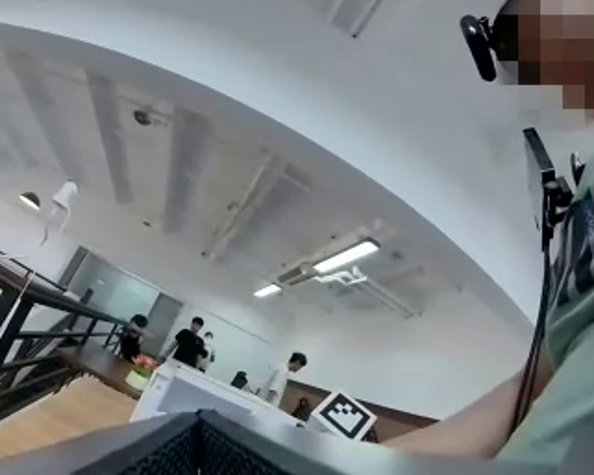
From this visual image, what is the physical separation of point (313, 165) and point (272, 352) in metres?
5.585

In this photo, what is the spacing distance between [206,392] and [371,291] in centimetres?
348.1

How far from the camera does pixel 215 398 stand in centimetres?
75.2

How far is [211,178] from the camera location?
422.6 cm

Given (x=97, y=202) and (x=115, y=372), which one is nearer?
(x=115, y=372)

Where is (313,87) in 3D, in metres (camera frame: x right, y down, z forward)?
(0.132, -0.848, 1.581)

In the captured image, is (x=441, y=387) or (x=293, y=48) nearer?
(x=293, y=48)

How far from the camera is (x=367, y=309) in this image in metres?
5.045

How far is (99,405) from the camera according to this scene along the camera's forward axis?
645 mm

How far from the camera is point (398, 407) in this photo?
3369mm

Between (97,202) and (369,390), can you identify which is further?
(97,202)

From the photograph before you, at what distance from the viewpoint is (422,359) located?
11.670 ft

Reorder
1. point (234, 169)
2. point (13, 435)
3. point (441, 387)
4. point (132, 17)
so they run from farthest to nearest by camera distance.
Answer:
point (234, 169), point (441, 387), point (132, 17), point (13, 435)

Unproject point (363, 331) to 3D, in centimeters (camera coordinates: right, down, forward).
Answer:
(118.3, 156.0, 479.1)

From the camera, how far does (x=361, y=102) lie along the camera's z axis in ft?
5.680

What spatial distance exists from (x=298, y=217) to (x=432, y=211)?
270.9 centimetres

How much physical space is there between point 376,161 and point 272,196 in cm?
257.2

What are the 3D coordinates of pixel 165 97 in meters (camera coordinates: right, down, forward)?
(-0.634, -0.770, 1.298)

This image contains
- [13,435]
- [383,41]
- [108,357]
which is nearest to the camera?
[13,435]

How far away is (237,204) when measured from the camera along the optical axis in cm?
441.6

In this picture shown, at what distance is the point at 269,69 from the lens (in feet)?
4.876

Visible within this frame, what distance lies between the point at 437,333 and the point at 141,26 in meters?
4.287

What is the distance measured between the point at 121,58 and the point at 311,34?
4.232 ft
